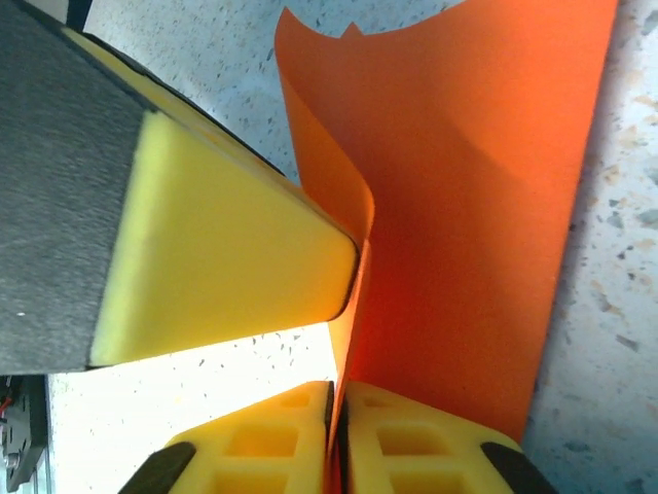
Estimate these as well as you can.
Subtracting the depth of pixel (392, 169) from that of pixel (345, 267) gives -3.5 cm.
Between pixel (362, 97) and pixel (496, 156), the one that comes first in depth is pixel (496, 156).
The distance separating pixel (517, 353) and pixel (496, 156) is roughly 4.0 cm.
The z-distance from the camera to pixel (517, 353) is 7.7 cm.
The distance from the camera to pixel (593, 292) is 7.1 cm.
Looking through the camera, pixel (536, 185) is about 7.8 cm away.
